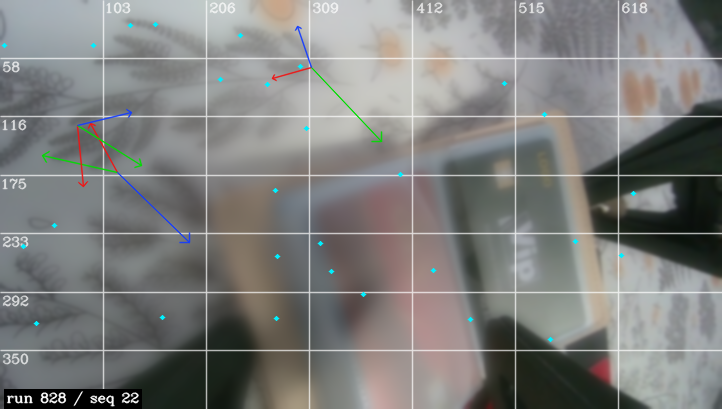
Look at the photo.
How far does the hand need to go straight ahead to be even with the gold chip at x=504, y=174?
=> 7 cm.
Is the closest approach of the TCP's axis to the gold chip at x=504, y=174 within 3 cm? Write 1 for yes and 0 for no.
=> 0
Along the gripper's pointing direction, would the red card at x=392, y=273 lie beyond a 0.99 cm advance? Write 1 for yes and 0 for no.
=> 1
